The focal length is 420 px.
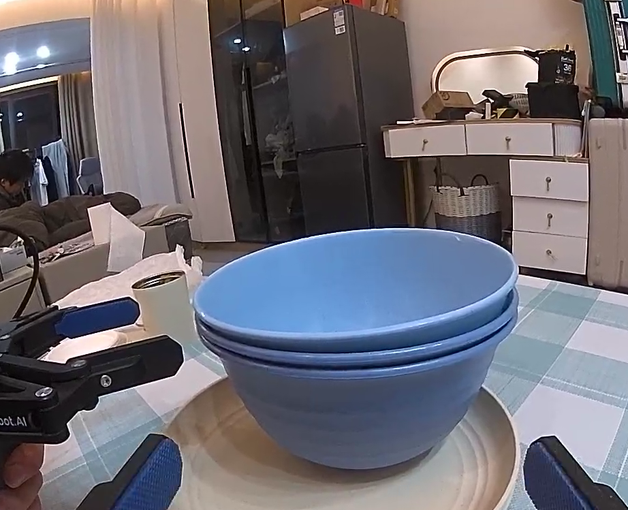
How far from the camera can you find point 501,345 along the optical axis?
379 mm

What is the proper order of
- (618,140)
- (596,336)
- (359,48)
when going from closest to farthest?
(596,336), (618,140), (359,48)

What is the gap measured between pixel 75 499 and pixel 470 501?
10.93 inches

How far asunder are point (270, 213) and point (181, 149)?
118.6 centimetres

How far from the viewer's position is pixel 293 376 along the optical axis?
0.163 m

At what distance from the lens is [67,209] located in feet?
6.497

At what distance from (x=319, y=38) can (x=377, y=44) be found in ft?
1.110

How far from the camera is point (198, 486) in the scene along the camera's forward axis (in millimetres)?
234

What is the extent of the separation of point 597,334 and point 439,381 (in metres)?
0.327

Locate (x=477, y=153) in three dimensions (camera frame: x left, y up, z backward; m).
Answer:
(-0.778, 0.519, -1.897)

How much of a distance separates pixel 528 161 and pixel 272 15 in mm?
2049

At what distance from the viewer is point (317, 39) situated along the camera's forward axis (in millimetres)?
2299

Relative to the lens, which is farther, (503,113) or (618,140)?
(503,113)

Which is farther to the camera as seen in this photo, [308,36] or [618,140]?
[308,36]

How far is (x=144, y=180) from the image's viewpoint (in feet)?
11.794

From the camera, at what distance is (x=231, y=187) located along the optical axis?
11.105ft

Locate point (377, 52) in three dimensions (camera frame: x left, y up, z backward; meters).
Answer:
(-0.347, 1.228, -2.281)

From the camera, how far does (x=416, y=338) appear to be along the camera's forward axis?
0.504 feet

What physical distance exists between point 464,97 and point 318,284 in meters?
2.076

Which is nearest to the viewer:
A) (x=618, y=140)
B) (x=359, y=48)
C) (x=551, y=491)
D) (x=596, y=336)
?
(x=551, y=491)

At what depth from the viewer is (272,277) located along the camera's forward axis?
30.4 cm

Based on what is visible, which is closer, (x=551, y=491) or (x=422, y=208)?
(x=551, y=491)

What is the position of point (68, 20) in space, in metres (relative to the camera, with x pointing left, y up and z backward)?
(2.248, 2.230, -2.883)
